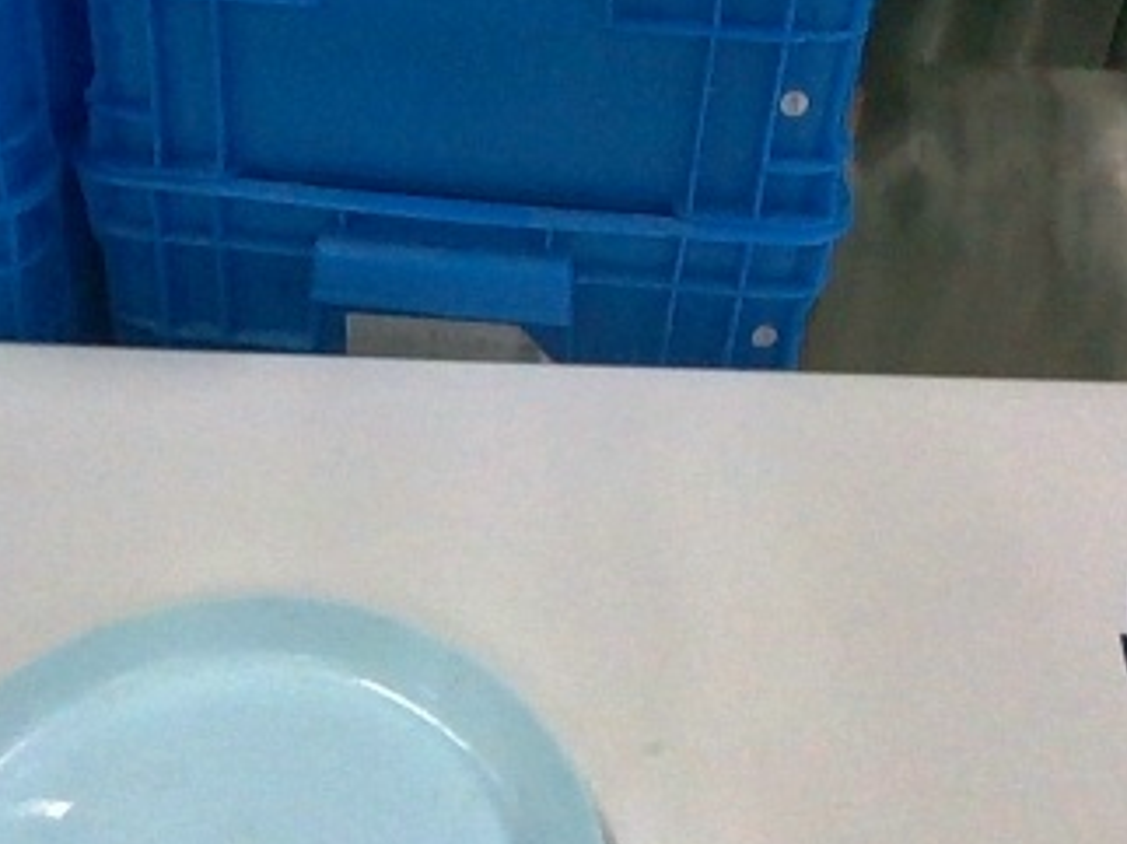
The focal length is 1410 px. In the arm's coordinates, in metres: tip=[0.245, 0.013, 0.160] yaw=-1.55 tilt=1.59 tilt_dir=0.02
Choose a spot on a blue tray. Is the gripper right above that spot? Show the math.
Blue tray: at (250, 835)
Going straight down, the gripper lands: below the picture
Offset right in the picture ≈ -0.051 m
Offset up in the picture ≈ 0.163 m
Picture right, in the arm's axes = (cos(yaw), sin(yaw)) = (cos(-1.55), sin(-1.55)) = (0.021, -1.000)
Picture up, in the arm's axes = (-sin(yaw), cos(yaw)) = (1.000, 0.021)
Move = offset right * picture right + offset up * picture up = -0.051 * (0.021, -1.000) + 0.163 * (1.000, 0.021) = (0.162, 0.054) m
Target = tip + move = (0.245, 0.013) + (0.162, 0.054) = (0.407, 0.067) m
Length of the move = sqrt(0.162^2 + 0.054^2) = 0.171 m
Lined up (within 0.02 m)? 0.171 >= 0.02, so no
